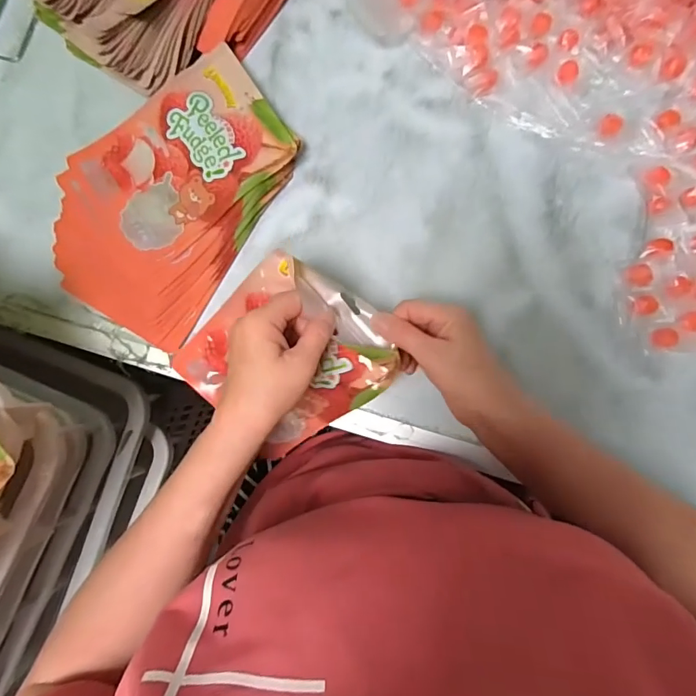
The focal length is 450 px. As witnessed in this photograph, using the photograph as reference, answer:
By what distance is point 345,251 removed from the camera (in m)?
0.475

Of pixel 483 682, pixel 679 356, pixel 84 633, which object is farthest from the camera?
pixel 679 356

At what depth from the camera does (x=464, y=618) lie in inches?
9.36

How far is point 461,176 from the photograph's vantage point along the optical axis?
0.472 metres

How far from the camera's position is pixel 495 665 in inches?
8.51

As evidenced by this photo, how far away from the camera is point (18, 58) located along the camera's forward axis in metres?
0.514

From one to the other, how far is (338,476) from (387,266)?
21.9 centimetres

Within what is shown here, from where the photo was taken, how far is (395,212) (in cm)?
47.8

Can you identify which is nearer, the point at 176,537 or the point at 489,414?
the point at 176,537

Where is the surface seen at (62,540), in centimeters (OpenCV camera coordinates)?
(-32.8, 22.0, 51.2)

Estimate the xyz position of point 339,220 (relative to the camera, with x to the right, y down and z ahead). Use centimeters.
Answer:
(-1.0, -13.9, 47.8)

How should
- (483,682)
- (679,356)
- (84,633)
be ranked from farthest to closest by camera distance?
(679,356)
(84,633)
(483,682)

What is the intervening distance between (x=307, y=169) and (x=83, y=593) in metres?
0.433

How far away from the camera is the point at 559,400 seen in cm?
45.8

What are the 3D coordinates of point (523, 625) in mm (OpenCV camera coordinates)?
(86, 136, 231)

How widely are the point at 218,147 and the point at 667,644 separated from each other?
51.2cm

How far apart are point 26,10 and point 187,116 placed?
0.281 meters

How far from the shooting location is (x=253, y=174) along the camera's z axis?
0.451m

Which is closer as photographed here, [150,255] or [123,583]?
[123,583]

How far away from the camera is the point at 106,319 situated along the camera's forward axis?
1.596 feet

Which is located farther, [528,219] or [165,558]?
[528,219]

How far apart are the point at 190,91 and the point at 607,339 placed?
505 millimetres

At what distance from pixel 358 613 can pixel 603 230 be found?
422mm
